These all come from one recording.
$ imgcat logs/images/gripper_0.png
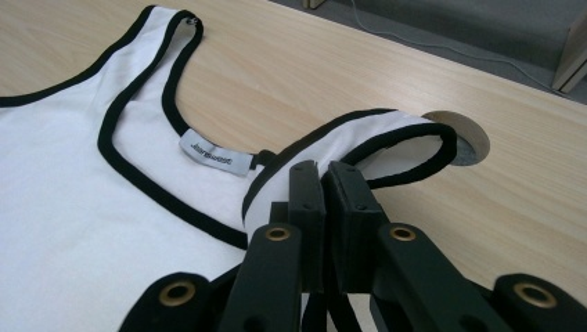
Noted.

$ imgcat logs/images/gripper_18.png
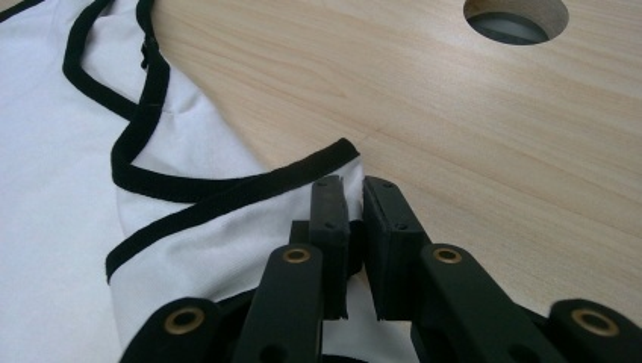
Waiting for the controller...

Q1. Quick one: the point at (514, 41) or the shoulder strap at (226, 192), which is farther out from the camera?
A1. Of the shoulder strap at (226, 192) and the point at (514, 41), the more remote from the camera is the point at (514, 41).

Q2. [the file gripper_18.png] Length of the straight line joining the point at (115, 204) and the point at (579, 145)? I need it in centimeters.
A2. A straight line from the point at (115, 204) to the point at (579, 145) would be 19.0 cm long.

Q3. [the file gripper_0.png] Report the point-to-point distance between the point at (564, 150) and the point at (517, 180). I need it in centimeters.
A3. Measured in 3D, the distance from the point at (564, 150) to the point at (517, 180) is 4.7 cm.

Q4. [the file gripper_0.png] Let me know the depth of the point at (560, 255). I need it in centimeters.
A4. Along the camera's viewing axis, the point at (560, 255) is 15.8 cm out.

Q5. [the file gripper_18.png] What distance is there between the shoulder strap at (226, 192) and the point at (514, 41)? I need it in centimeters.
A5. A string stretched from the shoulder strap at (226, 192) to the point at (514, 41) would measure 16.4 cm.

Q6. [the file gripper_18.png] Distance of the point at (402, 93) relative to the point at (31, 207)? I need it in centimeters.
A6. The actual distance between the point at (31, 207) and the point at (402, 93) is close to 17.0 cm.

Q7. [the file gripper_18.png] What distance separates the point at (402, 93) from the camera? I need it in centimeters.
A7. In camera coordinates, the point at (402, 93) has a depth of 15.2 cm.

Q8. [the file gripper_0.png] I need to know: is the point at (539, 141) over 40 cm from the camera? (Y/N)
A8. N.

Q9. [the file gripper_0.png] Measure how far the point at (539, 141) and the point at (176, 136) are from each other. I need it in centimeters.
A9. The real-world distance between the point at (539, 141) and the point at (176, 136) is approximately 24.9 cm.

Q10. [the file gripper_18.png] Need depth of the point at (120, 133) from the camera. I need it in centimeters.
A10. The point at (120, 133) sits 15.3 cm from the camera.

